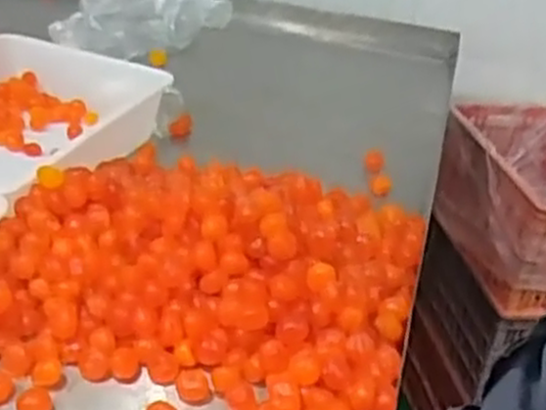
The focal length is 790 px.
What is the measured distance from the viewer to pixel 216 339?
2.543 ft

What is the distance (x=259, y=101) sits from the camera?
1470mm

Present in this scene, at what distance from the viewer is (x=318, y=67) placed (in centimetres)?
156.4

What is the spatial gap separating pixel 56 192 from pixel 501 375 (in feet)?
2.042

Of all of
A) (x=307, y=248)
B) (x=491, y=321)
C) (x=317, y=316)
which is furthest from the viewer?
(x=491, y=321)

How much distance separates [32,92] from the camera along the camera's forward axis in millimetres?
1235

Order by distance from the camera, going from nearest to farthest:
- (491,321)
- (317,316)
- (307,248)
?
(317,316), (307,248), (491,321)

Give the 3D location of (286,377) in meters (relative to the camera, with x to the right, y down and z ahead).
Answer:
(0.013, 0.168, 0.750)

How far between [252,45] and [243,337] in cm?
92.8

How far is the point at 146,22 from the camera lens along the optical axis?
1.517 meters

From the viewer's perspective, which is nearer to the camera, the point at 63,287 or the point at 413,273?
the point at 63,287

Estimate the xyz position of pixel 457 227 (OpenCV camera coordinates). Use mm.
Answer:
(387, 50, 1650)

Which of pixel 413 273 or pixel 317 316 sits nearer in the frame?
pixel 317 316

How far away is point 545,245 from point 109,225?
83.7cm

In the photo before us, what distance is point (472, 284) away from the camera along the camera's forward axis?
1.634 m

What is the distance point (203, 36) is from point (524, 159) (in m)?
0.758

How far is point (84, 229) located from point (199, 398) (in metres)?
0.236

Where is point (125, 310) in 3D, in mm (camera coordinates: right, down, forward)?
(-146, 106, 773)

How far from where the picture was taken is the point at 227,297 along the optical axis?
795 mm

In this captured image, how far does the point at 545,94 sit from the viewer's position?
1.707m

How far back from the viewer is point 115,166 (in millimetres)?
1034

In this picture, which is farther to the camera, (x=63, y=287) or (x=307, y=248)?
(x=307, y=248)

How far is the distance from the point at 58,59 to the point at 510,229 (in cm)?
83.0
